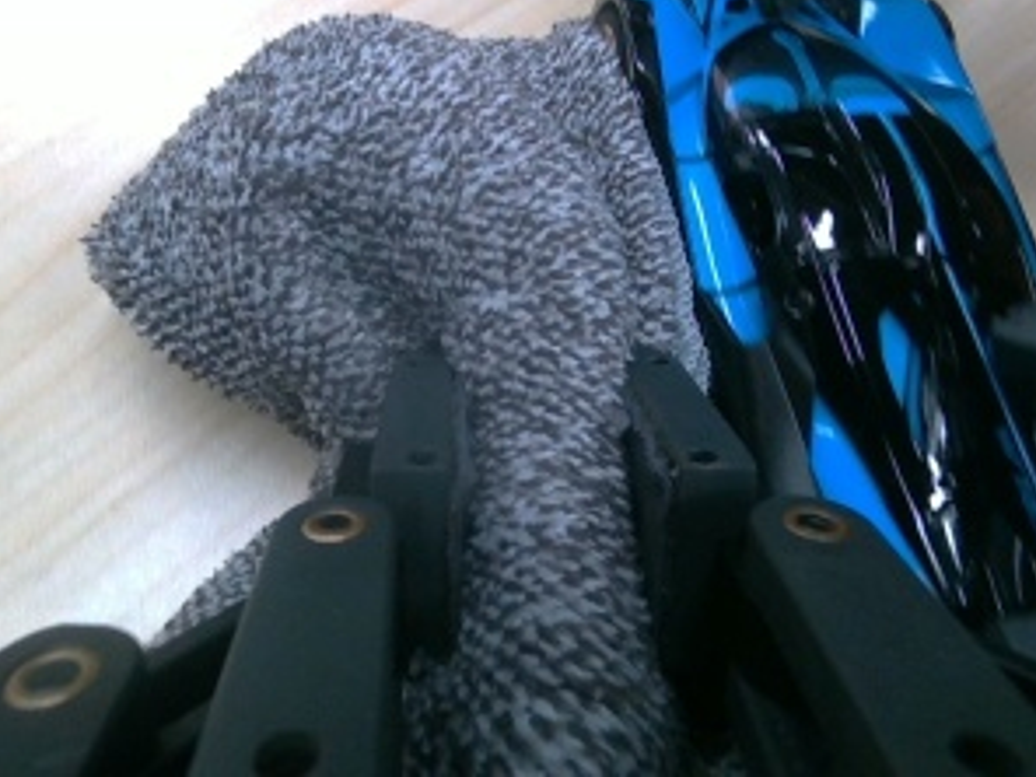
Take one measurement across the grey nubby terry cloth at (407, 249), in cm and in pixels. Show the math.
Real size ≈ 7.9 cm
Endpoints: (277, 43), (647, 630)
Size in the image = √((647 − 277)² + (630 − 43)²) = 694 px
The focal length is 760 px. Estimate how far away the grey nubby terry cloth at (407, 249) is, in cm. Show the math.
Depth = focal length × real size ÷ size in the image = 760 × 7.9 ÷ 694 = 8.7 cm
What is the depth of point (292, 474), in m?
0.122
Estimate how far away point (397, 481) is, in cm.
6.9
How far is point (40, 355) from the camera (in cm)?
12.5
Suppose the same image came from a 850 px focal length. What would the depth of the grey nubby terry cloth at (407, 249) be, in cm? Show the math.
Depth = focal length × real size ÷ size in the image = 850 × 7.9 ÷ 694 = 9.7 cm
